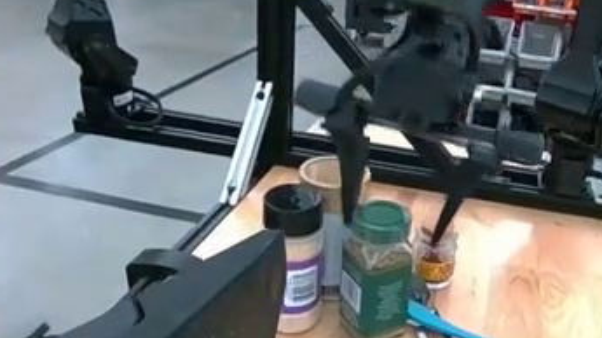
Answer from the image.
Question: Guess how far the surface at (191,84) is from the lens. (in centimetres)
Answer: Roughly 344.5 cm from the viewpoint.

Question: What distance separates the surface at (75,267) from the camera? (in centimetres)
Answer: 193.5 cm, roughly.

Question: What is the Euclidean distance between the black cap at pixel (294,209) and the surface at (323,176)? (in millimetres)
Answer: Around 70 mm, point to point.

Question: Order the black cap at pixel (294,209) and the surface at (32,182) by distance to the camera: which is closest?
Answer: The black cap at pixel (294,209), I think.

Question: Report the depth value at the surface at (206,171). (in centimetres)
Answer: Close to 255.4 cm.

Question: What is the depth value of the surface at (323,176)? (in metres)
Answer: Roughly 0.475 m from the viewpoint.

